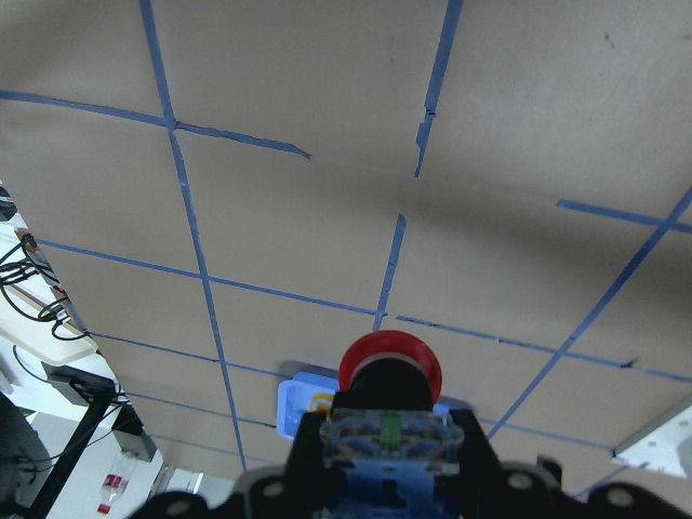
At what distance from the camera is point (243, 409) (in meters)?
0.998

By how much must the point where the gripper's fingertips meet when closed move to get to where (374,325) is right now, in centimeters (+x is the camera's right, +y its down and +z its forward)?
(2.4, 3.3, 52.5)

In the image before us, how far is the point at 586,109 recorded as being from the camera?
0.396 m

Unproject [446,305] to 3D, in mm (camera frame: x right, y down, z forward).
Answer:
(120, 56, 620)

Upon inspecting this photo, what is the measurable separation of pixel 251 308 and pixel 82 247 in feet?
0.778

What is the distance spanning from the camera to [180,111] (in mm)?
471

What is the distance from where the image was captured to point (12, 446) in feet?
3.528

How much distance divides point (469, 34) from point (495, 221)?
0.632 ft

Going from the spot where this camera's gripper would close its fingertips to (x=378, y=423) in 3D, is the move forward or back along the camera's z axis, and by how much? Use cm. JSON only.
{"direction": "back", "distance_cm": 2.7}

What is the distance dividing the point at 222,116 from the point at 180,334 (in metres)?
0.454

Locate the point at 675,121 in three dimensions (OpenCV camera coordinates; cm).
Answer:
(25.5, -10.8, 39.0)

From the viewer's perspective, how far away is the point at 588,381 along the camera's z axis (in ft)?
2.258

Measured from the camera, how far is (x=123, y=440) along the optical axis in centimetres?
135.9

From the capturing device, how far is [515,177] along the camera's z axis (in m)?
0.458

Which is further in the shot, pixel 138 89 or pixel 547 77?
pixel 138 89

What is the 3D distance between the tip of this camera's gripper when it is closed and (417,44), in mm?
316

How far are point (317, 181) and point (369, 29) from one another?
164 mm

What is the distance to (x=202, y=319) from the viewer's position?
2.486ft

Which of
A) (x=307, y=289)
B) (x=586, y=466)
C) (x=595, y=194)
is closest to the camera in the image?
(x=595, y=194)

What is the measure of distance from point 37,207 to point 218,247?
23.3cm

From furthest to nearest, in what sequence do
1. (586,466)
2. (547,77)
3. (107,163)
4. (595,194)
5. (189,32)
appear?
(586,466), (107,163), (595,194), (189,32), (547,77)

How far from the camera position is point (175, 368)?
909 mm

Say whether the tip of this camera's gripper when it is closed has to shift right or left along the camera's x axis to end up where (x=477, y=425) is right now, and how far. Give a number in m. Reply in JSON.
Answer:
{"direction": "right", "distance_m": 0.025}

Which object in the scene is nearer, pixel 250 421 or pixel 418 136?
pixel 418 136

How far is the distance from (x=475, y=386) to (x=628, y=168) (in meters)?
0.427

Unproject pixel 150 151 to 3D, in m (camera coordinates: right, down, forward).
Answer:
(-0.203, -0.111, 0.517)

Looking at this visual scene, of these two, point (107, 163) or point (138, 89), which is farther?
point (107, 163)
